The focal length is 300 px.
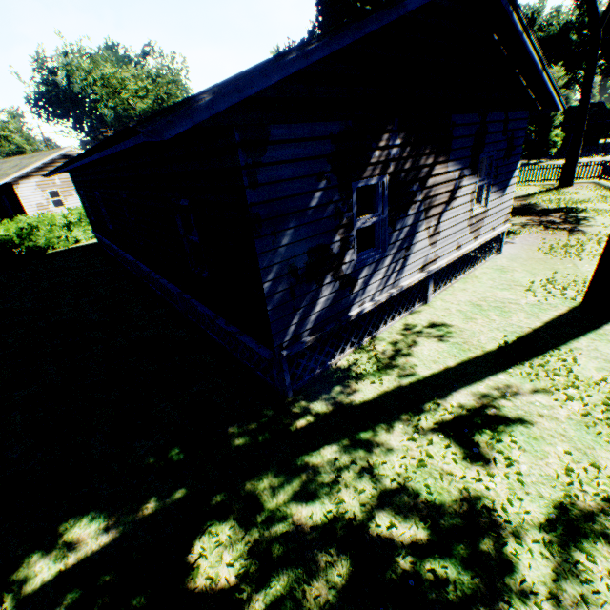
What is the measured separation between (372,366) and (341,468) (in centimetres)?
233

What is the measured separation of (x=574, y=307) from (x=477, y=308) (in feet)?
7.16

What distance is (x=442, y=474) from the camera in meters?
4.18

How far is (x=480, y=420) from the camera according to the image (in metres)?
4.86

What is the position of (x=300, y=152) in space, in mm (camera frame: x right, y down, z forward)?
(-63, -2216, 4445)

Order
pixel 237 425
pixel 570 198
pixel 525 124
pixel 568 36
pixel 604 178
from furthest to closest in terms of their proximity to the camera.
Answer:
pixel 568 36
pixel 604 178
pixel 570 198
pixel 525 124
pixel 237 425

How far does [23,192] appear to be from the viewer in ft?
80.9

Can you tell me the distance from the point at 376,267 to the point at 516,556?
4775mm

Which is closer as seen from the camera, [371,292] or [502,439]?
[502,439]

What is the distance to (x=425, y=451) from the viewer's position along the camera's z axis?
4.43m

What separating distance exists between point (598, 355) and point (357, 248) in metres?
6.60

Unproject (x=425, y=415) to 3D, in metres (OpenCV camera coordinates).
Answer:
(1.98, 1.81, 5.01)

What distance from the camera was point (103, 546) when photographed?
383cm

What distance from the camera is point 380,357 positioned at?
6574 mm

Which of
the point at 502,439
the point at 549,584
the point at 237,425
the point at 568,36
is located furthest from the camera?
the point at 568,36

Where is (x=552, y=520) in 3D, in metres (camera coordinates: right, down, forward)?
(2.84, 2.47, 3.50)

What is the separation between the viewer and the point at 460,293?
8820 mm

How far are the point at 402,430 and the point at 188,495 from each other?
3330 millimetres

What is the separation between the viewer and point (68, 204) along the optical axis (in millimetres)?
27609

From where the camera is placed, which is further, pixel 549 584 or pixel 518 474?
pixel 518 474

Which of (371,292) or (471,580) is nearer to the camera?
(471,580)

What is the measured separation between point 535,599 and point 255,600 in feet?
9.09

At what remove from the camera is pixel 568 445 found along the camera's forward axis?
4.34 metres
